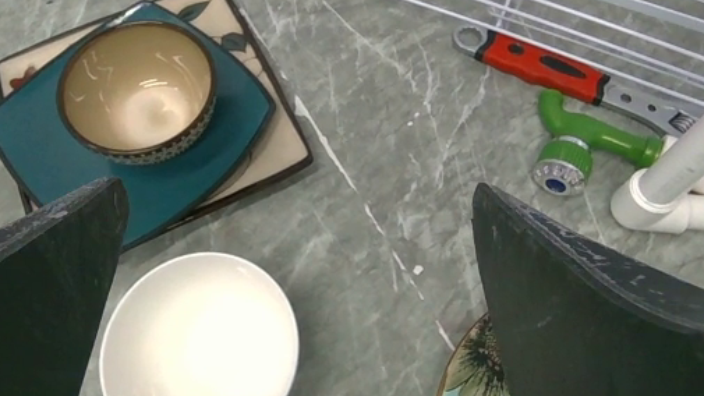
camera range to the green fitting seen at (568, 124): 0.469m
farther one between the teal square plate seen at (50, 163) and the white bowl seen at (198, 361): the teal square plate
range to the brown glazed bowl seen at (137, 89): 0.467m
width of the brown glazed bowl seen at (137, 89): 0.110m
